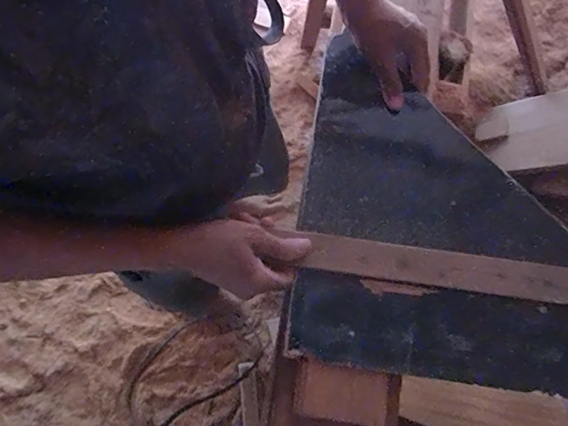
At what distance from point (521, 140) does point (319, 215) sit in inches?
33.43

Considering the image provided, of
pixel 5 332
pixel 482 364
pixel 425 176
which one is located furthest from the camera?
pixel 5 332

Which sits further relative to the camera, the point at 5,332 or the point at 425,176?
the point at 5,332

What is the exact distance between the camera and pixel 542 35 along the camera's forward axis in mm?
1186

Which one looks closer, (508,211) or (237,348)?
(508,211)

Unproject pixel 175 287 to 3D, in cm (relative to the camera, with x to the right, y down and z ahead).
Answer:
(-29.9, 20.6, 120.1)

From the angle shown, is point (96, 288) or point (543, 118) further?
point (96, 288)

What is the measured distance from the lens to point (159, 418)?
1113mm

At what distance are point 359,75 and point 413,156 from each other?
0.402 ft

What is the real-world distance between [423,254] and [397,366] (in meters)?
0.123

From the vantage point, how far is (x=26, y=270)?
364mm

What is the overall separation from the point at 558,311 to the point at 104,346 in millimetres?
1071

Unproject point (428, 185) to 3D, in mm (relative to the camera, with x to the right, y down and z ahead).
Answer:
(171, -33, 512)

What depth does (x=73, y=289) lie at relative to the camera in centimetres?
119.7

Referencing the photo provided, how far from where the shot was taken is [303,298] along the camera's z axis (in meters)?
0.466

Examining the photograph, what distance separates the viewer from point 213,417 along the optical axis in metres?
1.107

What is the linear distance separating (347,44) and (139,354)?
96.6cm

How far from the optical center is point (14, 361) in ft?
3.781

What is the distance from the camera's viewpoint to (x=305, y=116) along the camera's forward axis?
1.349 meters

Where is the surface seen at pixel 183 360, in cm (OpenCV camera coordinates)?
(-26.5, 38.8, 114.5)

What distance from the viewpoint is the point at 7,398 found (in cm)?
112.6

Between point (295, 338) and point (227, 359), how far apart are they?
73.6cm

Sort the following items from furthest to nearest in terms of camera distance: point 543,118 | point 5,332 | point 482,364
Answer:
point 5,332
point 543,118
point 482,364
